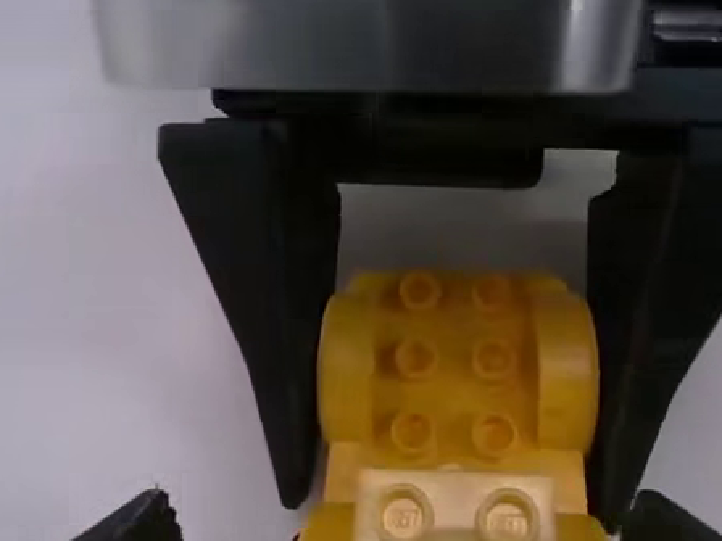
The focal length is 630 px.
the spot at pixel 706,445 camera range: 13.8cm
the spot at pixel 350,23 camera range: 6.7cm
the spot at pixel 531,309 depth from viewpoint: 12.5cm
sensor-to-spot at pixel 24,404 distance: 16.4cm
more distant: the spot at pixel 448,171 or the spot at pixel 186,210: The spot at pixel 448,171
